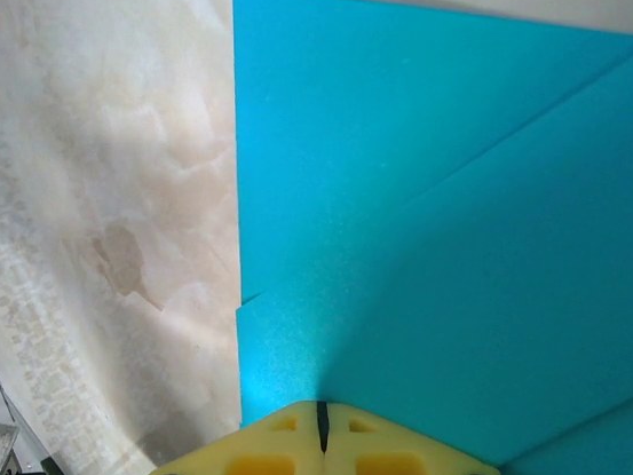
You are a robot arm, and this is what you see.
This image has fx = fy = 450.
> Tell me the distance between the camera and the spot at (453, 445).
approximately 72 mm
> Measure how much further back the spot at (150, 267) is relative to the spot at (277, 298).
approximately 40 mm
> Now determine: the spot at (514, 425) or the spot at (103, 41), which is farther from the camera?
the spot at (103, 41)
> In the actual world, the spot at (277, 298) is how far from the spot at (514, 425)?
approximately 49 mm
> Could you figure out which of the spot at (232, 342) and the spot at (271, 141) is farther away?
the spot at (232, 342)
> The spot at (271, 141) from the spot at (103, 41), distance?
approximately 62 mm
